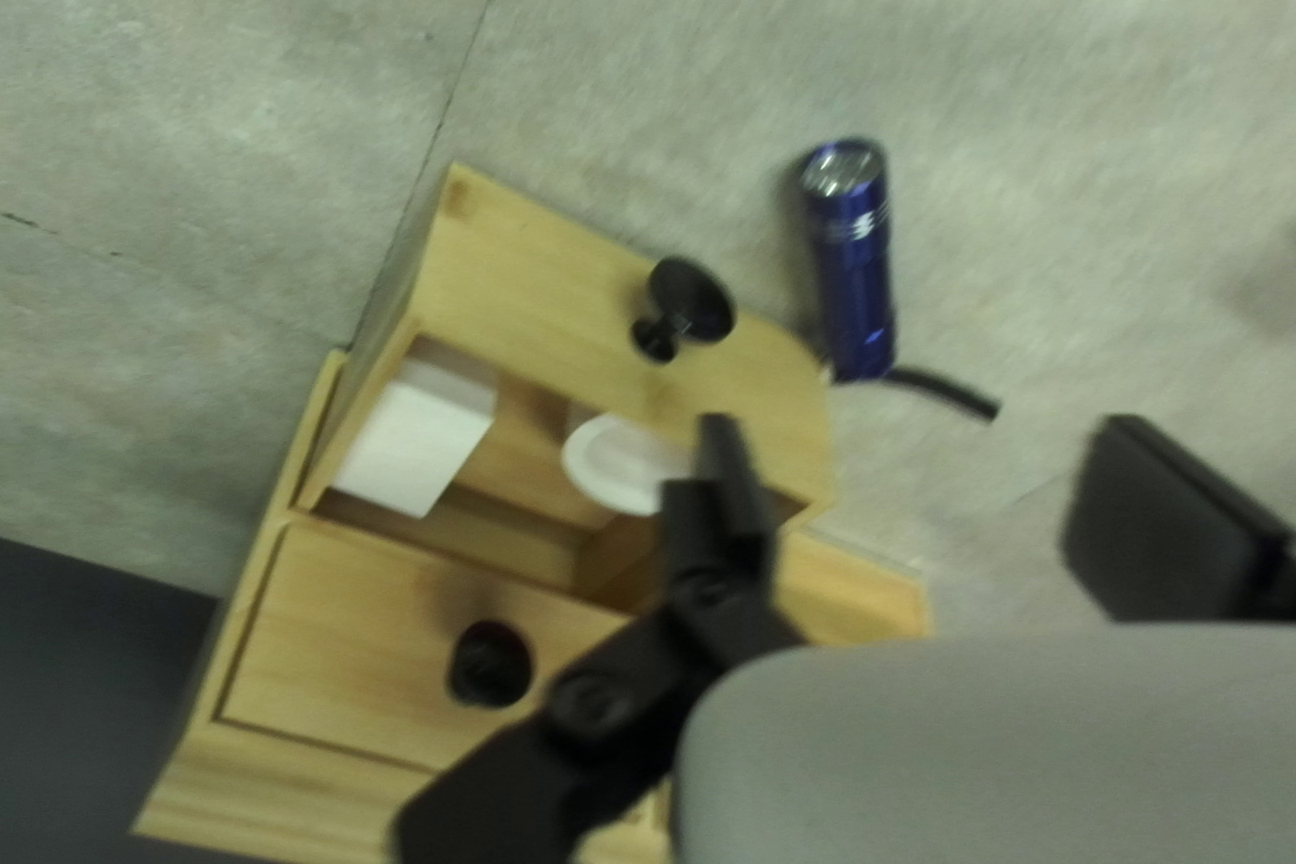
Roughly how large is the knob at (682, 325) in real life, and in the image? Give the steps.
True size ≈ 3.1 cm
Edge pixels: (670, 360), (702, 268)
Apparent size = sqrt((702 - 670)^2 + (360 - 268)^2) = 97 px
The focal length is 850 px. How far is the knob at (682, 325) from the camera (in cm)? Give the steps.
Distance = focal length * true size / apparent size = 850 * 3.1 / 97 = 27.2 cm
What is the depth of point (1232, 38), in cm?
22.6
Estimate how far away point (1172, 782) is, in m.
0.066
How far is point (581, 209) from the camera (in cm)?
29.1
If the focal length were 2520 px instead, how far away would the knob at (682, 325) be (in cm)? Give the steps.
Distance = focal length * true size / apparent size = 2520 * 3.1 / 97 = 80.5 cm
